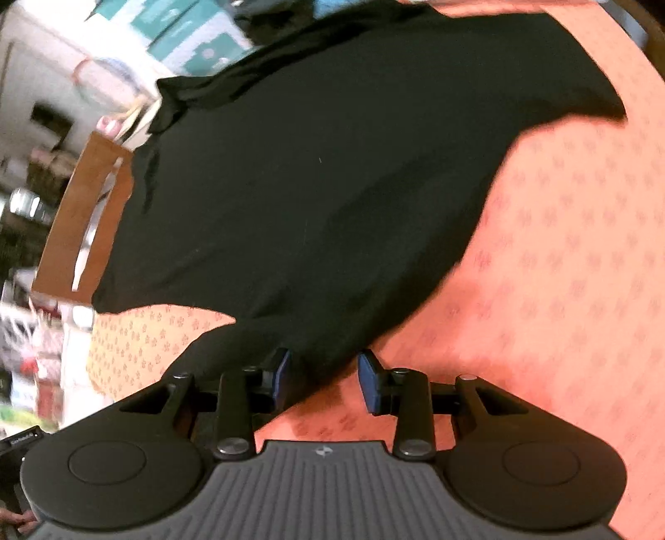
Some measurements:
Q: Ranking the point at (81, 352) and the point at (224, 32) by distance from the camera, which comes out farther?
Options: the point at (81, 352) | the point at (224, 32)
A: the point at (81, 352)
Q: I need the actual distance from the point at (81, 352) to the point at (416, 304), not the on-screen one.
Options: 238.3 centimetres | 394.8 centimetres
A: 238.3 centimetres
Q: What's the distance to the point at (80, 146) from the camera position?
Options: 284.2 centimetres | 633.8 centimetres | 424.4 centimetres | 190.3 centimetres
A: 284.2 centimetres
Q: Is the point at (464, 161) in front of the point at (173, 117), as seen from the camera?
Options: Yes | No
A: Yes
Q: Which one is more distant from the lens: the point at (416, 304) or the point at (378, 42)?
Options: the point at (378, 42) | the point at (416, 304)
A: the point at (378, 42)
